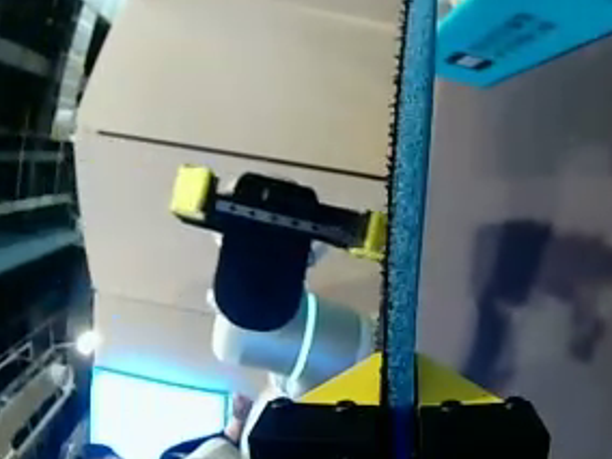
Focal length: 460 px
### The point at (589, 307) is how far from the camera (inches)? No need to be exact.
About 13 inches from the camera.

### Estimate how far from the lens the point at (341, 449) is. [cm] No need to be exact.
Somewhere near 8 centimetres.

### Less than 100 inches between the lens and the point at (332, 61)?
Yes

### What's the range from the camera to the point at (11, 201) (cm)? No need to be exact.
That's 532 centimetres.

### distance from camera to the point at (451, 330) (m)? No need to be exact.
I'd estimate 0.66 metres.

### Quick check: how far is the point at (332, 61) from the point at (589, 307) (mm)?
Somewhere around 1519 millimetres.

